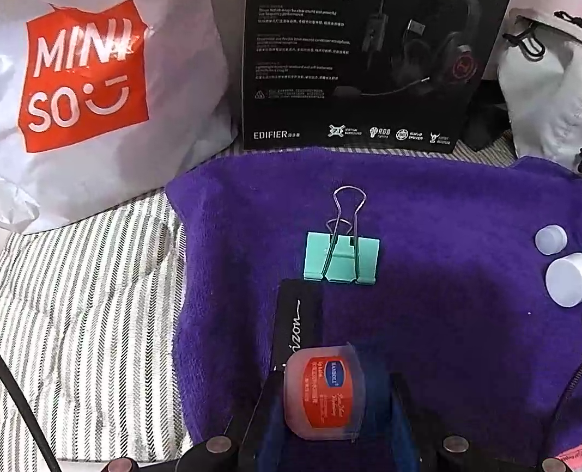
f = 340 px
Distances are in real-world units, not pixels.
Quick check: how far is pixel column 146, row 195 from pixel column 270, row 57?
It's about 14.1 cm.

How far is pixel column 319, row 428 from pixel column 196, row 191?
That's roughly 15.1 cm.

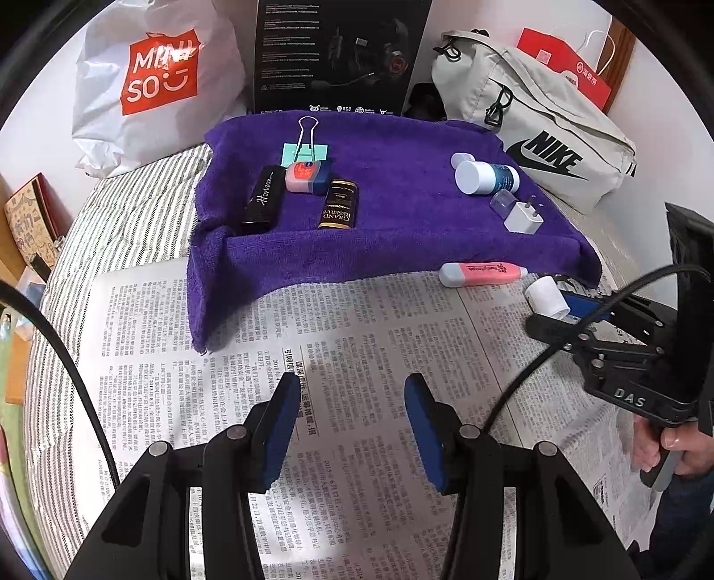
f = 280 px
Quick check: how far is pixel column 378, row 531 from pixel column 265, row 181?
It's about 24.4 cm.

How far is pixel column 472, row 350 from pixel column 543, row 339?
That's roughly 5.8 cm.

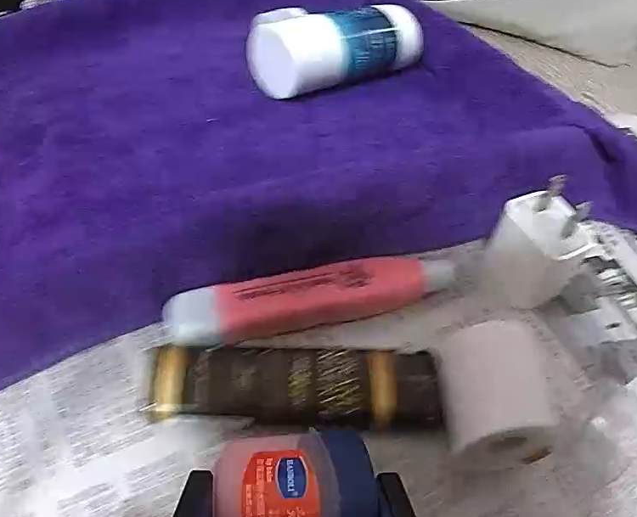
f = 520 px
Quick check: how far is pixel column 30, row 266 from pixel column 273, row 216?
It's about 6.5 cm.

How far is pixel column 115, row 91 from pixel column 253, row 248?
That's roughly 14.0 cm.

